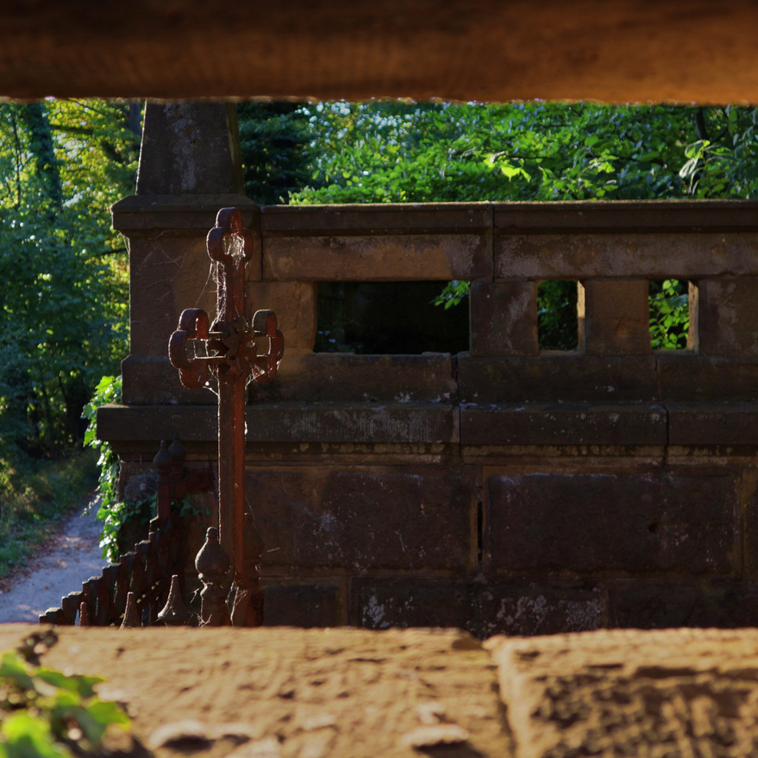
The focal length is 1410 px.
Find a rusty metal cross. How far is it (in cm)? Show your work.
Pixel: (233, 396)
Opposite edges: (220, 211), (245, 626)
Span in pixels = sqrt((245 - 220)^2 + (626 - 211)^2) = 416 px
Physical span: about 140.5 cm
Distance from the camera = focal length * physical span / span in pixels = 1410 * 140.5 / 416 = 476.2 cm
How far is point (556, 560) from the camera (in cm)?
570.3
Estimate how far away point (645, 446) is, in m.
5.67
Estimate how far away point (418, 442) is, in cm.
570.3
